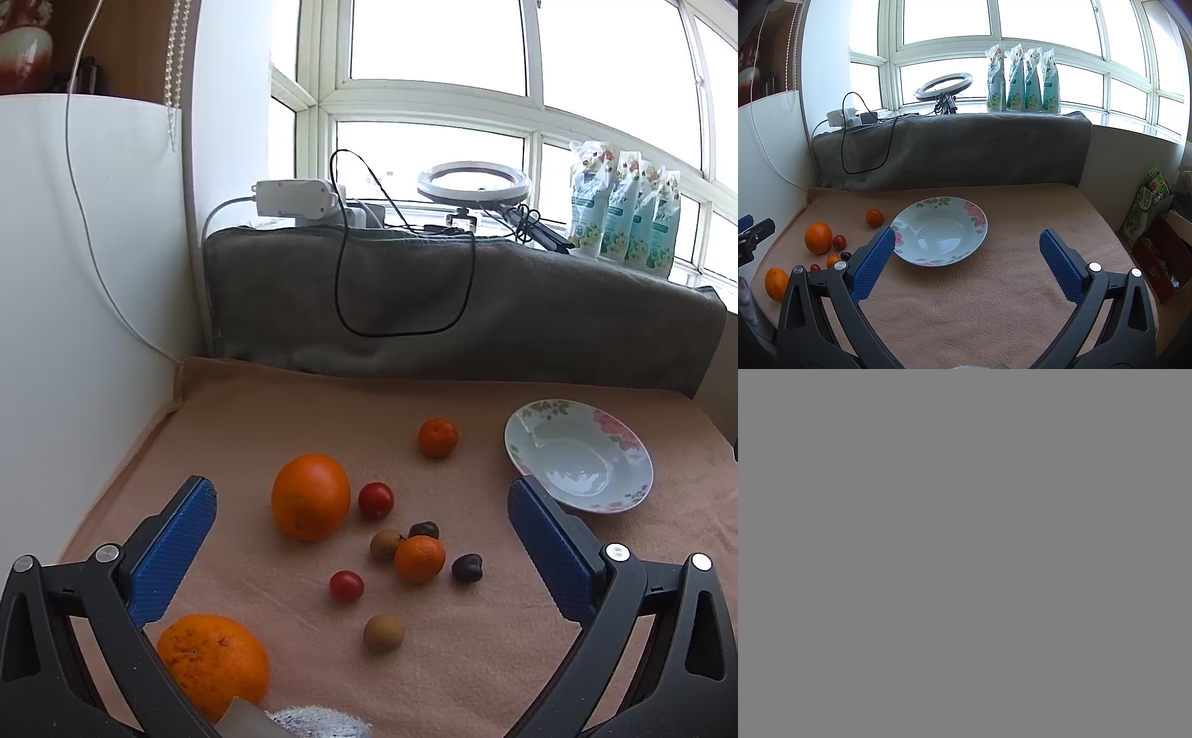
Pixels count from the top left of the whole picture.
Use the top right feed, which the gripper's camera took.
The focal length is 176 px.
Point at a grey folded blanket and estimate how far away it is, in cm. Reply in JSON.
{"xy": [950, 147], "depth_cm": 38.4}
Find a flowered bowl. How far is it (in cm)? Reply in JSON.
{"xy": [976, 223], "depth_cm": 31.1}
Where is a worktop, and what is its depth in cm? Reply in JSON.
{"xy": [993, 298], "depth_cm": 19.4}
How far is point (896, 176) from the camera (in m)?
0.408
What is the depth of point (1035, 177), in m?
0.423
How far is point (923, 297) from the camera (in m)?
0.200
